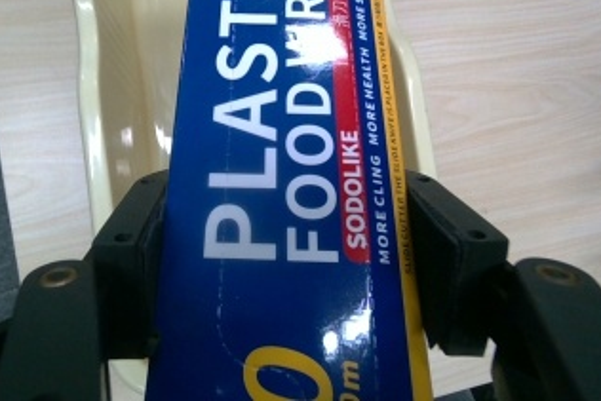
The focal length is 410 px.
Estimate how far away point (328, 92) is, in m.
0.099
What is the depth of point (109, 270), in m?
0.072
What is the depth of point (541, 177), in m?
0.387
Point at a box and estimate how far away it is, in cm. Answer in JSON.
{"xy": [290, 318], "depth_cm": 7.9}
